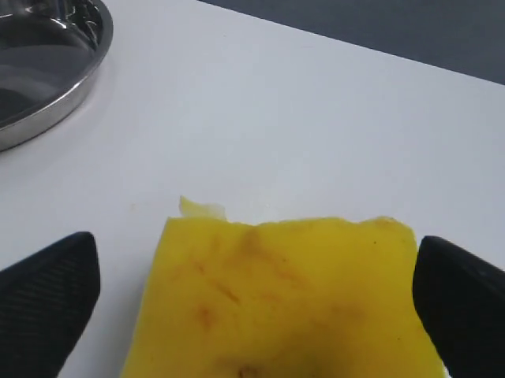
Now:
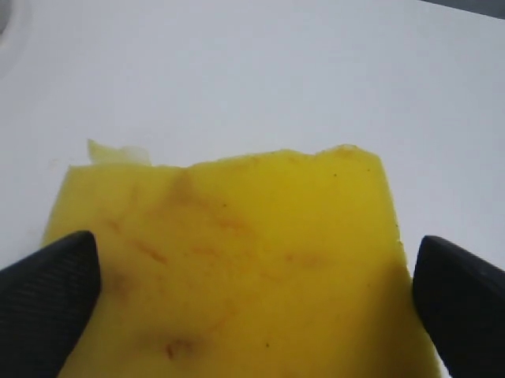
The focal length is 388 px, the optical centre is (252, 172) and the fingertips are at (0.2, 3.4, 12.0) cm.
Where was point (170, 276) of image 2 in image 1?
[241, 313]
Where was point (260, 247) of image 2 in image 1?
[312, 298]
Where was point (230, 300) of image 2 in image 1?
[287, 339]
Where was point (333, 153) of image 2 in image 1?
[374, 223]
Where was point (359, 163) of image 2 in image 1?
[395, 234]
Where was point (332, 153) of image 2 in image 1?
[373, 223]
